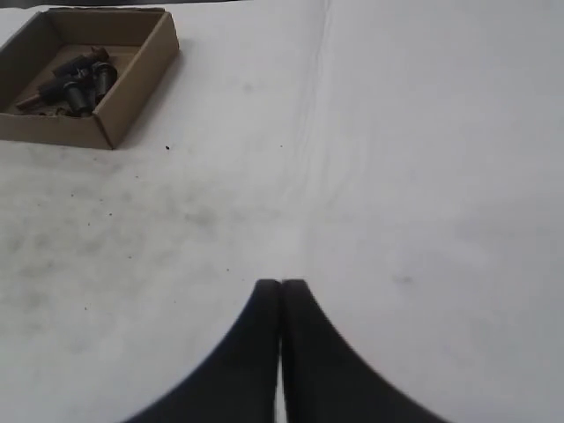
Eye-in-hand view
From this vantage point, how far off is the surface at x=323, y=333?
8.8 centimeters
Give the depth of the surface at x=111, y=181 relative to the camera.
34.9 centimeters
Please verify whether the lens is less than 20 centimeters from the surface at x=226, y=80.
no
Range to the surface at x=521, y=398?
22.3 centimeters
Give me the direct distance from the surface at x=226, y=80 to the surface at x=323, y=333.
36.0 centimeters
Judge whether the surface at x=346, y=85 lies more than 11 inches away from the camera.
yes
